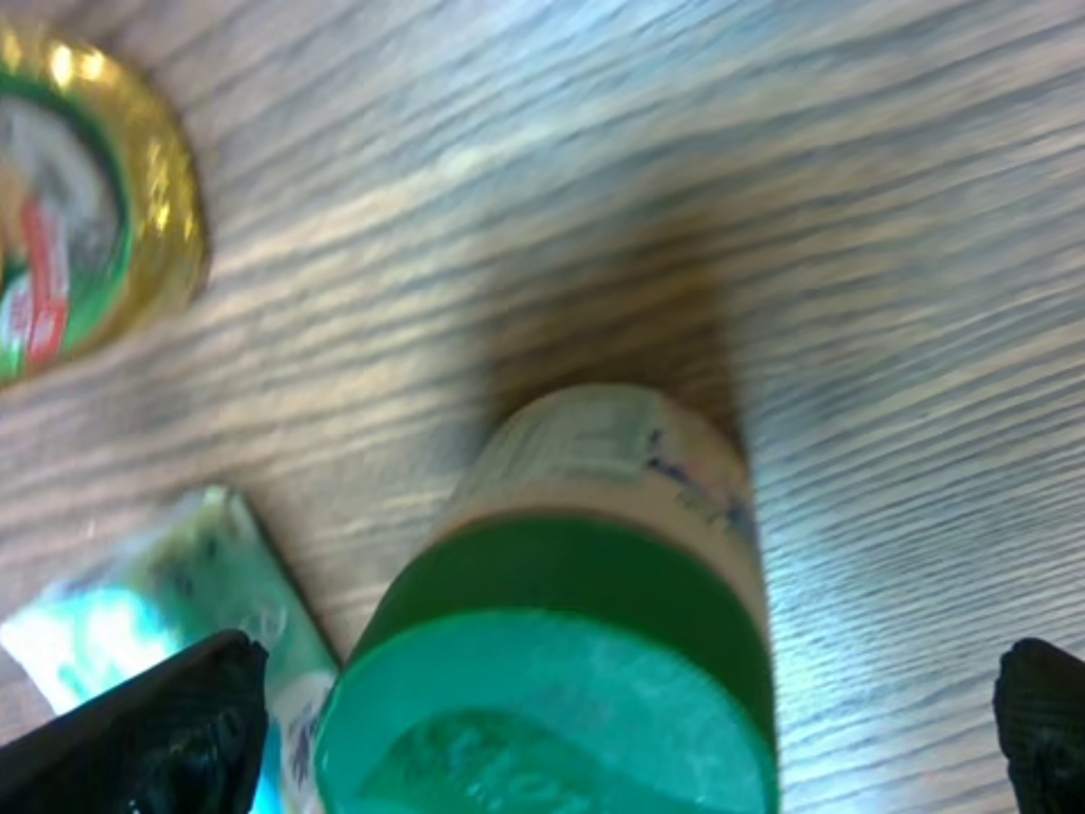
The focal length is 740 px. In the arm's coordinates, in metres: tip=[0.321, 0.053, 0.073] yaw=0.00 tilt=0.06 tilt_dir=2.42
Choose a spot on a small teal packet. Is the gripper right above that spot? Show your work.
Small teal packet: pixel (188, 579)
Spot straight below the gripper: (645, 673)
Error right in the image ≈ -0.102 m
Error up in the image ≈ -0.027 m, ignoring height (the point only appears above the landing spot because of the viewpoint)
Image right, in the arm's axes = (cos(yaw), sin(yaw)) = (cos(0.00), sin(0.00)) = (1.000, 0.000)
Image up, in the arm's axes = (-sin(yaw), cos(yaw)) = (0.000, 1.000)
Move = error right × image right + error up × image up = -0.102 × (1.000, 0.000) + (-0.027) × (0.000, 1.000) = (-0.102, -0.027) m
Goal = tip + move = (0.321, 0.053) + (-0.102, -0.027) = (0.219, 0.026) m
Distance to move = √((-0.102)² + (-0.027)²) = 0.106 m
Lined up (within 0.02 m)? 0.106 ≥ 0.02, so no
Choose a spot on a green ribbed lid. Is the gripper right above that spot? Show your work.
Green ribbed lid: pixel (554, 690)
Spot straight below the gripper: (645, 673)
Error right in the image ≈ -0.011 m
Error up in the image ≈ 0.001 m
Image right, in the arm's axes = (cos(yaw), sin(yaw)) = (cos(0.00), sin(0.00)) = (1.000, 0.000)
Image up, in the arm's axes = (-sin(yaw), cos(yaw)) = (0.000, 1.000)
Move = error right × image right + error up × image up = -0.011 × (1.000, 0.000) + 0.001 × (0.000, 1.000) = (-0.011, 0.001) m
Goal = tip + move = (0.321, 0.053) + (-0.011, 0.001) = (0.310, 0.054) m
Distance to move = √((-0.011)² + 0.001²) = 0.011 m
Lined up (within 0.02 m)? 0.011 < 0.02, so yes
